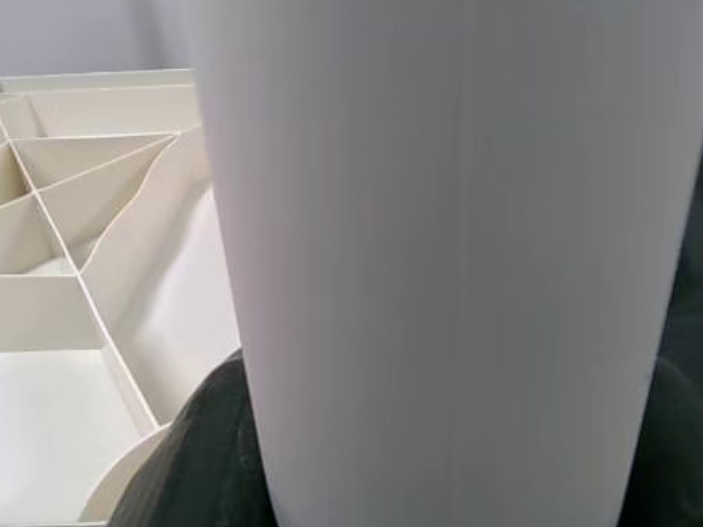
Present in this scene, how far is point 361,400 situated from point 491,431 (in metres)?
0.01

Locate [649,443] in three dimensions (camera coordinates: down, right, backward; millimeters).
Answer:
(17, 28, -59)

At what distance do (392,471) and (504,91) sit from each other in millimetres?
31

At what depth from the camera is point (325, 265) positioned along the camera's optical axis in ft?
0.17

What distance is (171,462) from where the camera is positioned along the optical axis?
0.06 metres

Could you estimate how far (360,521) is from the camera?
5.5 centimetres

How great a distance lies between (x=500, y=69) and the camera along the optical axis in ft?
0.15

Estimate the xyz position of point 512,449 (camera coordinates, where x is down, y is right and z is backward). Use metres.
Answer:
(0.015, 0.013, -0.051)

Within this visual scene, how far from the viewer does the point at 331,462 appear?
54 millimetres

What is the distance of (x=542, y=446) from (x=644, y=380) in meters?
0.01

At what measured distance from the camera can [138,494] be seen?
6.1cm

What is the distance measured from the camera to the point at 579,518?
0.178 ft

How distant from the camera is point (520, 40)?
0.05m

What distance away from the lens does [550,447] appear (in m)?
0.05

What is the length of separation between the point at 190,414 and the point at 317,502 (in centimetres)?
1.9

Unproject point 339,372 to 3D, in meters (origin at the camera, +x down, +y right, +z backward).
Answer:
(0.009, -0.001, -0.052)
